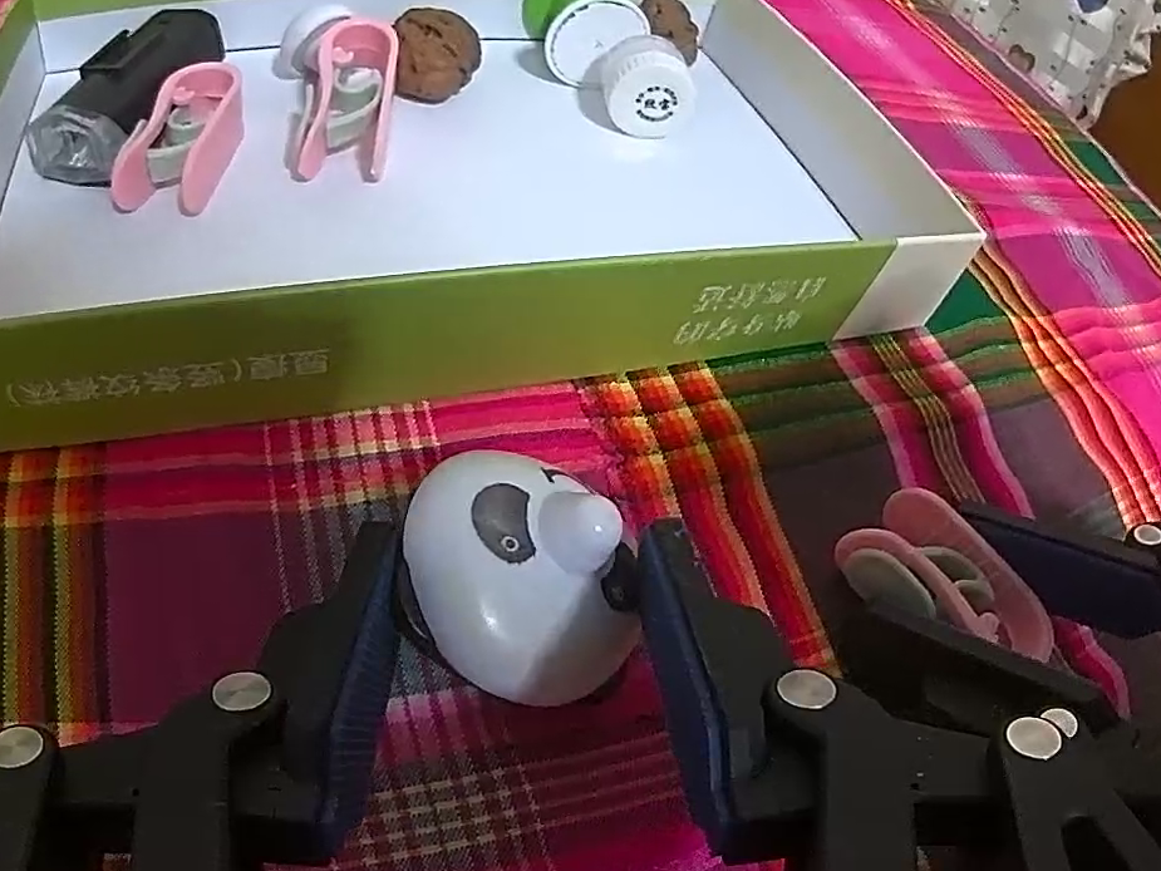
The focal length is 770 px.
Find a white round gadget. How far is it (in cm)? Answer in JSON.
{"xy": [508, 549], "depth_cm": 11.2}
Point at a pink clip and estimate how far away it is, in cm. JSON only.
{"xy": [202, 90], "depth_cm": 18.9}
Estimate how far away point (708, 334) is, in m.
0.16
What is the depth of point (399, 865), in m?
0.10
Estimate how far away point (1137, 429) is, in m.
0.18
